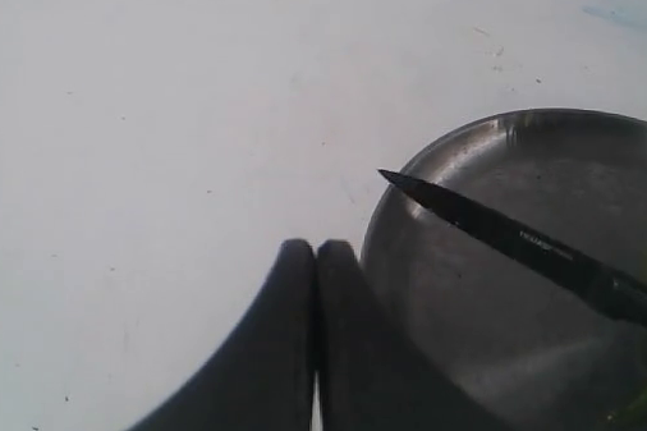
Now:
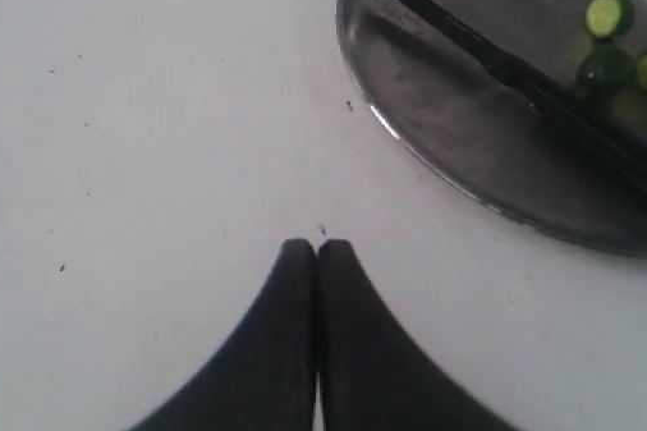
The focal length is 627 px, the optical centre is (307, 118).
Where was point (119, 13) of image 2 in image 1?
[123, 323]
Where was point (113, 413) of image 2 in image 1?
out of view
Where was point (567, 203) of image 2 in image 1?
out of view
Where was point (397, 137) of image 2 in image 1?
out of view
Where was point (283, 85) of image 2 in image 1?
hidden
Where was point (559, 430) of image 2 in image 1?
out of view
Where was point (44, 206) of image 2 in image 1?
out of view
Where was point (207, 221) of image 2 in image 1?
out of view
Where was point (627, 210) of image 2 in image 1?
out of view
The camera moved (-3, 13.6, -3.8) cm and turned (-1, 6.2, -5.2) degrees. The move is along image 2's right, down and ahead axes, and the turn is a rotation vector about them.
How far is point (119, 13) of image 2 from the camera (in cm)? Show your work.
In image 1: (123, 323)
Lens distortion: small
Corrected for the turn = (123, 323) rotated by (1, -6.2, 5.2) degrees = (30, 298)
Disparity in y = 298 - 13 = 285 px
Pixels from centre = 298 - 118 = 180 px
Depth = (focal length * move down - pixels from centre * move ahead) / disparity = (627 * 13.6 - 180 * (-3.8)) / 285 = (8527.2 - (-684)) / 285 = 9211.2 / 285 = 32.3 cm
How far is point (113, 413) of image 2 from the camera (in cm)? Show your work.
In image 1: out of view, so can't triangulate
Depth: about 19.5 cm
